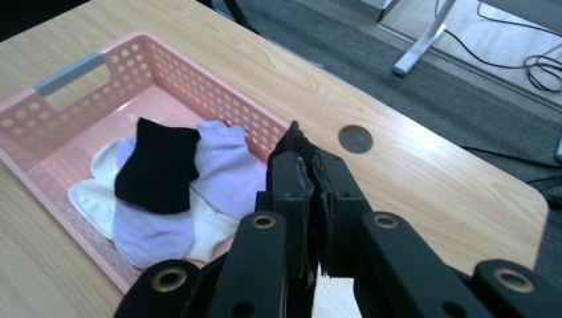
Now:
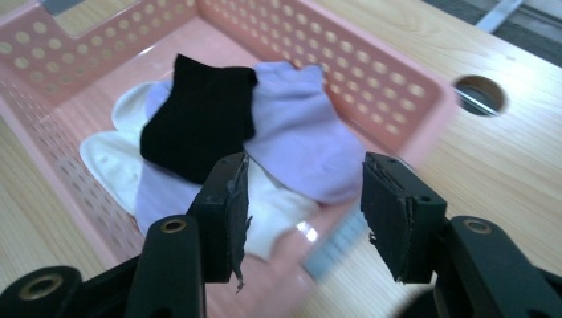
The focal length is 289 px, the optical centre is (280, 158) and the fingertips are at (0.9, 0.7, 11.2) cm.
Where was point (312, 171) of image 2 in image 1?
[239, 199]
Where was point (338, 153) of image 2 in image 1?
[257, 185]
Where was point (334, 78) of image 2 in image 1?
[253, 134]
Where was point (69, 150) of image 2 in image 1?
[60, 195]
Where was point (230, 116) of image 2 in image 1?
[179, 165]
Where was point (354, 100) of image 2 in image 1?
[267, 148]
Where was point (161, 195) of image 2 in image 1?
[131, 223]
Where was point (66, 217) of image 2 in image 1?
[55, 246]
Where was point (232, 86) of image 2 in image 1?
[181, 142]
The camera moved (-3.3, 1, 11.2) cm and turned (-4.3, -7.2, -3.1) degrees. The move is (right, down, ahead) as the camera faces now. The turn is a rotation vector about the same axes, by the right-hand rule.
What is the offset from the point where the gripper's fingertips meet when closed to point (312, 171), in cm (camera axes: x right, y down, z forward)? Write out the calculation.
Same point in image 1: (239, 199)
Lens distortion: small
With the camera's turn undone = (239, 199) rotated by (4.3, 7.2, 3.1) degrees = (274, 175)
Parallax in x = 274 - 312 = -38 px
Pixels from centre = 274 - 280 = -6 px
Depth = (focal length * move right - pixels from centre * move ahead) / parallax = (289 * (-3.3) - (-6) * 11.2) / (-38) = (-953.7 - (-67.2)) / (-38) = -886.5 / (-38) = 23.3 cm
Right of the camera = (x - centre x) * depth / focal length = (312 - 280) * 23.3 / 289 = 2.6 cm
Down from the camera = (y - centre y) * depth / focal length = (171 - 158) * 23.3 / 289 = 1.0 cm
From the fingertips = (right, down, depth) - fingertips = (2.6, 1.0, 23.3) - (0.9, 0.7, 11.2) = (1.7, 0.3, 12.1) cm
If I closed now, would that point be between the fingertips? no
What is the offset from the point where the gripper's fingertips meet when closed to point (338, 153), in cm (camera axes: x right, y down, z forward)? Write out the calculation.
Same point in image 1: (257, 185)
Lens distortion: small
With the camera's turn undone = (257, 185) rotated by (4.3, 7.2, 3.1) degrees = (293, 163)
Parallax in x = 293 - 338 = -45 px
Pixels from centre = 293 - 280 = 13 px
Depth = (focal length * move right - pixels from centre * move ahead) / parallax = (289 * (-3.3) - 13 * 11.2) / (-45) = (-953.7 - 145.6) / (-45) = -1099.3 / (-45) = 24.4 cm
Right of the camera = (x - centre x) * depth / focal length = (338 - 280) * 24.4 / 289 = 4.9 cm
Down from the camera = (y - centre y) * depth / focal length = (153 - 158) * 24.4 / 289 = -0.4 cm
From the fingertips = (right, down, depth) - fingertips = (4.9, -0.4, 24.4) - (0.9, 0.7, 11.2) = (4.0, -1.1, 13.2) cm
If I closed now, would that point be between the fingertips? no
